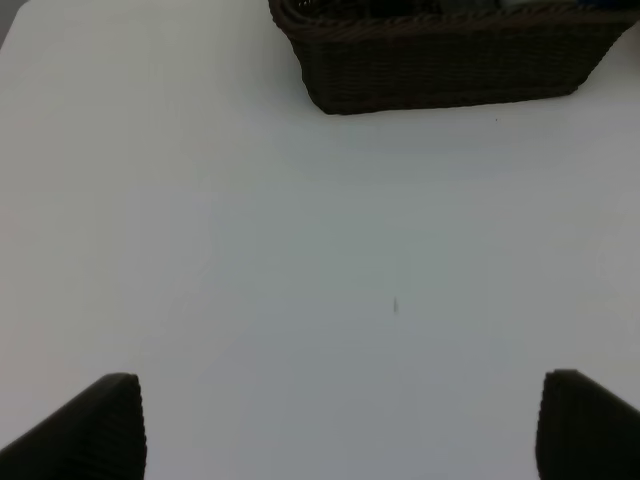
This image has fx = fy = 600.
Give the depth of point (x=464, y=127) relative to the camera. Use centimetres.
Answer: 51.8 cm
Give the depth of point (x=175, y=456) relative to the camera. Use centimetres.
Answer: 36.4 cm
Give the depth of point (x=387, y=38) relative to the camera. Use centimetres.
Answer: 43.9 cm
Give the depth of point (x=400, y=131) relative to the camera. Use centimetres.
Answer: 51.5 cm
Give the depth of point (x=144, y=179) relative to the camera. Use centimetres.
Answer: 48.3 cm
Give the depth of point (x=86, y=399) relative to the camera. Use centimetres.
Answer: 10.6 cm
